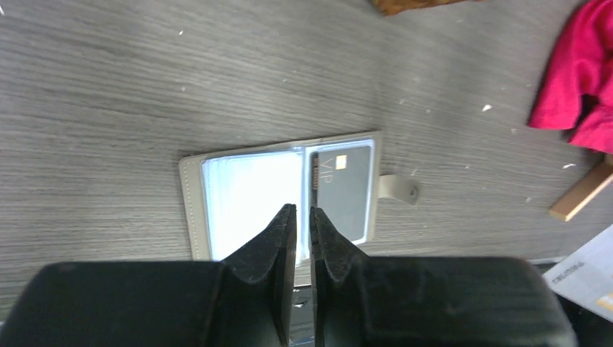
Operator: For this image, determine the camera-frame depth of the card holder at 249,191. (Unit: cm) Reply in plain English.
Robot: The card holder at 249,191 sits 21.8 cm from the camera.
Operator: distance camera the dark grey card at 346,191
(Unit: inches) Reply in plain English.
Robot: The camera sees the dark grey card at 346,191 at a depth of 10.0 in.
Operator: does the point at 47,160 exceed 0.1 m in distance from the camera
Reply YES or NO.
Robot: YES
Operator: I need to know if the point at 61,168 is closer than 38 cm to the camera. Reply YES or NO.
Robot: YES
